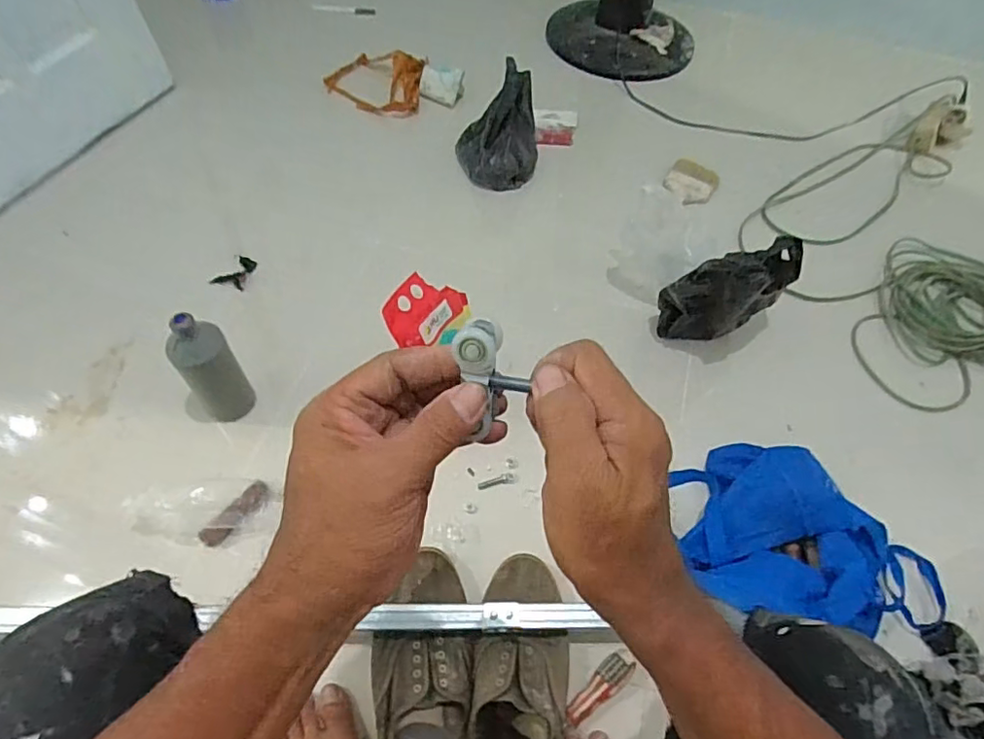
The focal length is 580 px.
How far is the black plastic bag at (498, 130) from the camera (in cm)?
117.5
